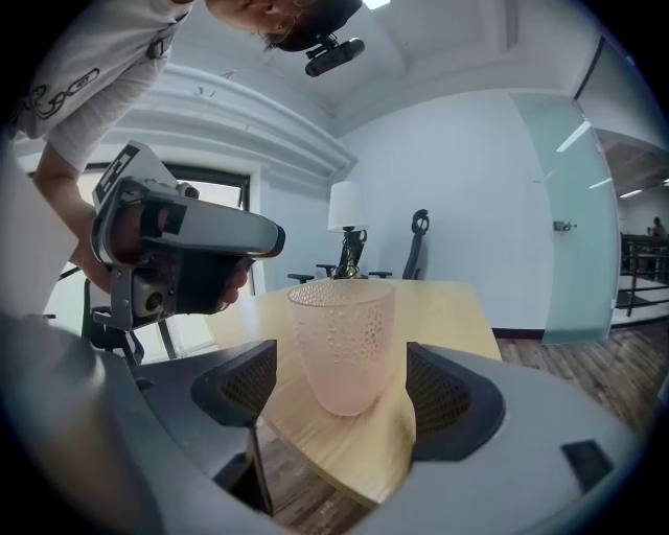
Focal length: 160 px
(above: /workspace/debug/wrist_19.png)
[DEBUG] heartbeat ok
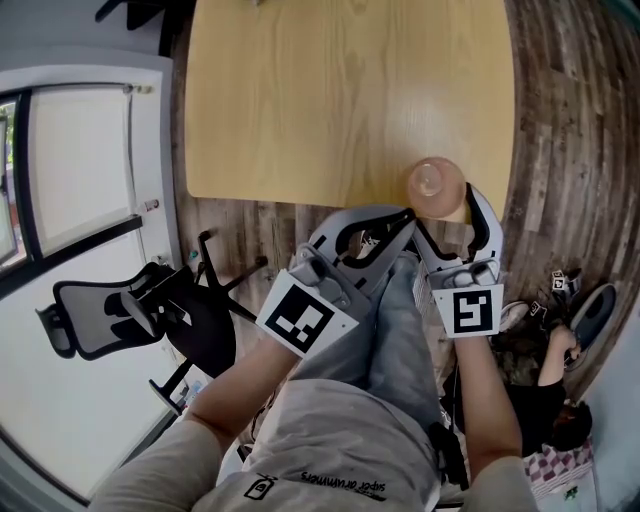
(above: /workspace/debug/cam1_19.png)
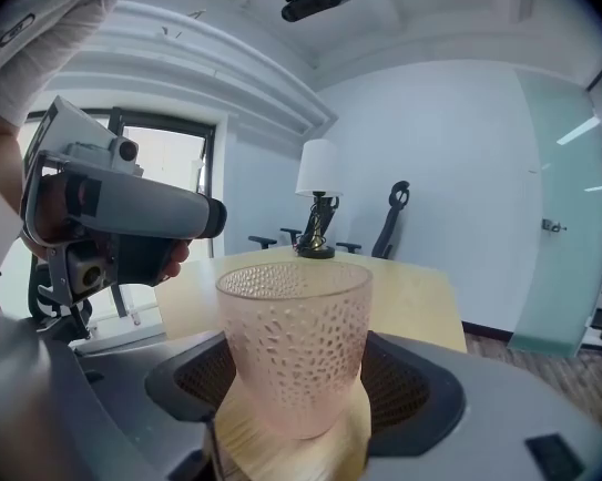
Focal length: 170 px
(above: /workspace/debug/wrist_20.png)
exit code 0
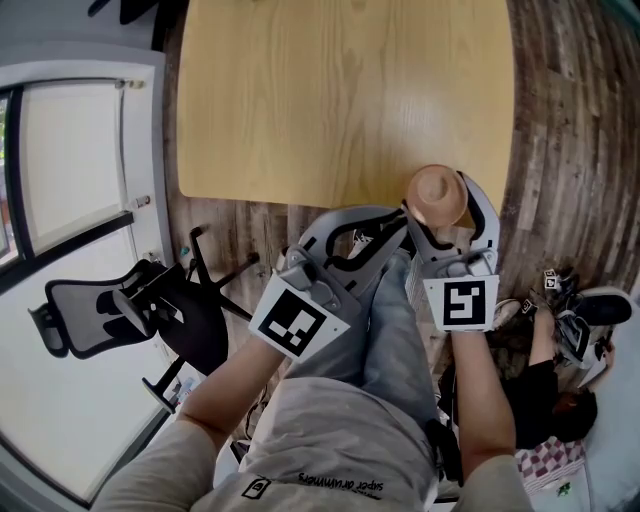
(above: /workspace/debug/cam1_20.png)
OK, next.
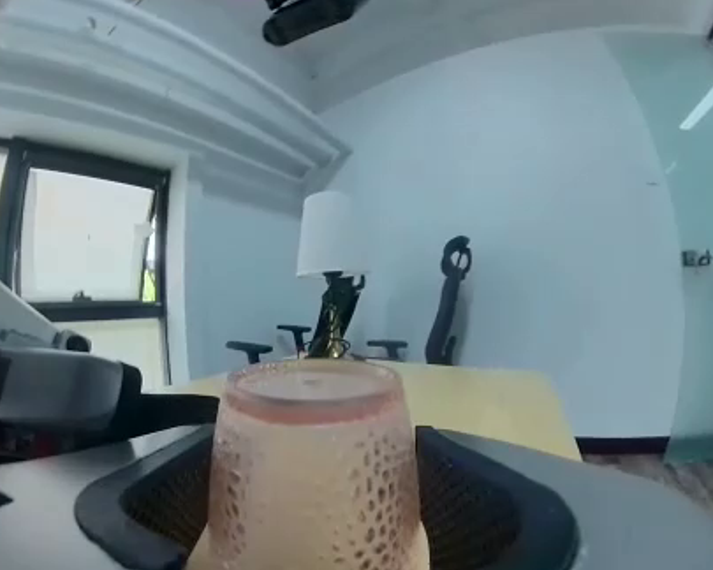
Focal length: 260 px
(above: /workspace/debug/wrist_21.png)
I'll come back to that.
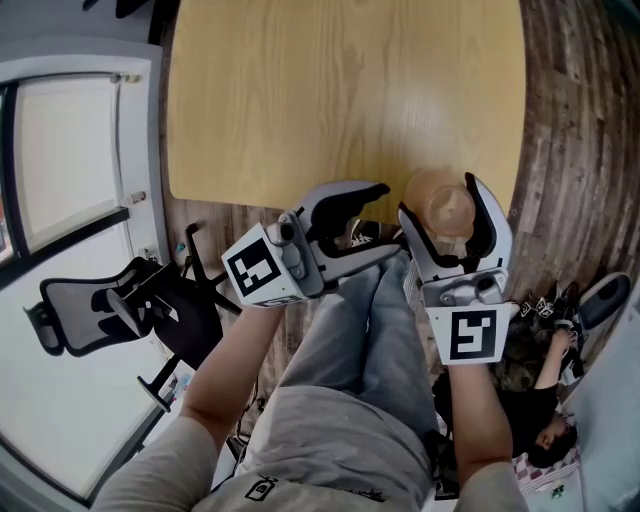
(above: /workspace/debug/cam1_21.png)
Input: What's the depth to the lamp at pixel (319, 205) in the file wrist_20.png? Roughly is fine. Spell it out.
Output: five hundred forty-three millimetres
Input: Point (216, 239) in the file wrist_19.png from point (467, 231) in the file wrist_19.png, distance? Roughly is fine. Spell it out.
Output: one thousand six hundred six millimetres
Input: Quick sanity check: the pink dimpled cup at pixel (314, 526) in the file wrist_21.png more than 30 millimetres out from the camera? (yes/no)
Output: yes
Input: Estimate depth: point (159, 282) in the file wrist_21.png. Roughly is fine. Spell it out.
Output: one thousand two hundred ninety-four millimetres
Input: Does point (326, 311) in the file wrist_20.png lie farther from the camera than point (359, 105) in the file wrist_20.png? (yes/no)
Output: no
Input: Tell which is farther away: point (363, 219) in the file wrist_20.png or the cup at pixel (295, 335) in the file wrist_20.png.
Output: point (363, 219) in the file wrist_20.png
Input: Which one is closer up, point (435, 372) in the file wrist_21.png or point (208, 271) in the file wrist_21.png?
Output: point (435, 372) in the file wrist_21.png
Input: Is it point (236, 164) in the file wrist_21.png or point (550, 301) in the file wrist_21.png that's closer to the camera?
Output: point (550, 301) in the file wrist_21.png
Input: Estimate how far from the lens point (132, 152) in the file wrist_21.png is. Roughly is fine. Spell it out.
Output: one thousand seventy-one millimetres
